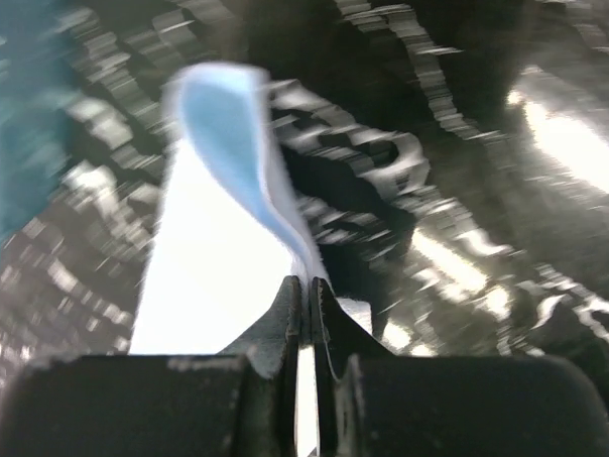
how far between point column 585, row 328 and point column 20, row 237
[centimetres] Use a full sentence.
The distance from point column 585, row 328 to point column 20, row 237 is 42.9 cm.
If I'm looking through this camera, how far away is point column 469, row 96, in centimetres? Use a full sentence.
From the viewpoint of this photo, point column 469, row 96 is 16.7 cm away.
How far does the camera sit from point column 174, row 2, in centimetres? Use a full sentence.
Point column 174, row 2 appears at a camera distance of 19.7 cm.
Can you tell how far point column 20, row 237 is from the camera, in centimetres? Use a full sentence.
Looking through the camera, point column 20, row 237 is about 35.3 cm away.
Find the distance between point column 592, row 316 and the camera. [centimetres] Use a full sentence.
Point column 592, row 316 sits 19.1 cm from the camera.
From where this photo was taken, how far away is point column 585, row 328, in centimetres? Use a full sentence.
Relative to the camera, point column 585, row 328 sits at a depth of 19.5 cm.
I want to know how far point column 168, row 98 is from the camera. [centimetres] Use a full sentence.
Along the camera's viewing axis, point column 168, row 98 is 22.4 cm out.
From where this photo was taken, how far away is point column 47, row 46, in centimetres? Use a full sentence.
The camera sees point column 47, row 46 at a depth of 23.0 cm.
